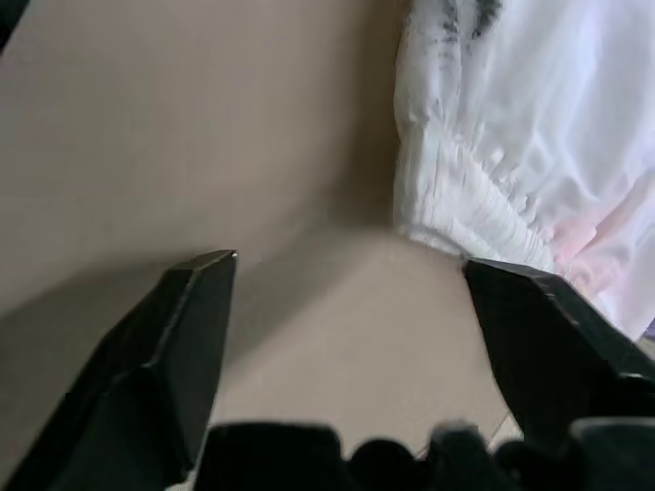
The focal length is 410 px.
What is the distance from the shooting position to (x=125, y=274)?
9.0 centimetres

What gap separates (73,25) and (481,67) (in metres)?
0.092

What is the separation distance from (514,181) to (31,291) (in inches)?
5.66

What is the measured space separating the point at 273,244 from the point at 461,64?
0.218 feet

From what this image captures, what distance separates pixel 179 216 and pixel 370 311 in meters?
0.081

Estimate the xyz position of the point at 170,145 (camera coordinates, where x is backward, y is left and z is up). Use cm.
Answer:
(-8.5, 3.2, 2.0)

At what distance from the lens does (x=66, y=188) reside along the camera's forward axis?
0.077 metres

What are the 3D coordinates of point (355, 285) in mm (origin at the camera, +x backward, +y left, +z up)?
(-138, -12, -15)

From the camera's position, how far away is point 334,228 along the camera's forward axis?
4.76 inches

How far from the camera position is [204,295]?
77mm

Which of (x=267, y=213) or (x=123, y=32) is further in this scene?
(x=267, y=213)

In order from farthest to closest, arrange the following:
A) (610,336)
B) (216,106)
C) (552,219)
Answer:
(552,219)
(216,106)
(610,336)

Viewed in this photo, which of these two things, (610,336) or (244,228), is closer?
(610,336)

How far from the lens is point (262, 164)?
0.100m

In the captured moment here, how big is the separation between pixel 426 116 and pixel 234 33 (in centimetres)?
4.8

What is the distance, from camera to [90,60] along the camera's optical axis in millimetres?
71

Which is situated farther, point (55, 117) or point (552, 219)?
point (552, 219)

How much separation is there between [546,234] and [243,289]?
140 mm

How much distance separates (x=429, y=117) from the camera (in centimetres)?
10.0

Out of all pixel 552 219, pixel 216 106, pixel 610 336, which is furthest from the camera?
pixel 552 219

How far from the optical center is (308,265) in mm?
122

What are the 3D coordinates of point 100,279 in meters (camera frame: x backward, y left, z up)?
(-0.087, 0.048, -0.008)

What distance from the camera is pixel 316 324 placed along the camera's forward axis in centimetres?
13.4
